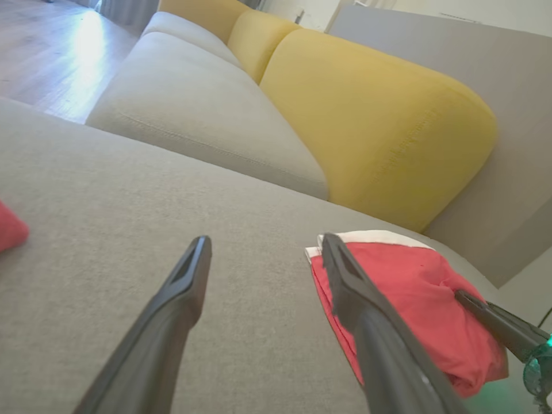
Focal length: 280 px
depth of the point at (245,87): 108.9 centimeters
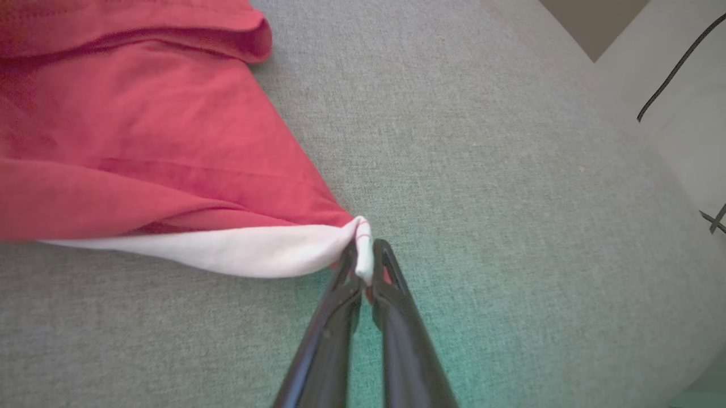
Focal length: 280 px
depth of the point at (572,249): 15.2 centimeters
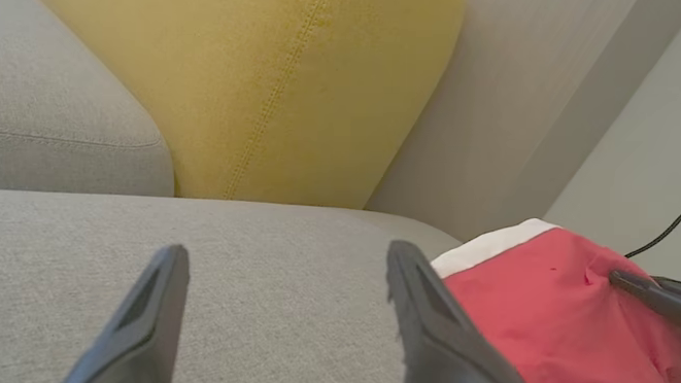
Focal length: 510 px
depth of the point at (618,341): 35.4 centimeters
